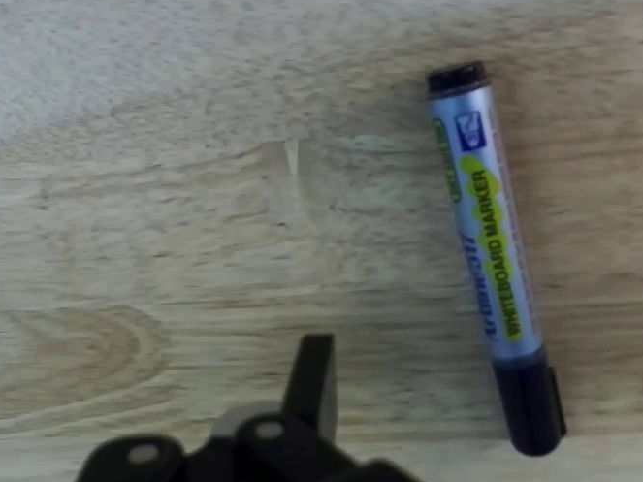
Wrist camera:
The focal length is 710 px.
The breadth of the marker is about 0.016 m.
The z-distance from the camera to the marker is 0.194 m.
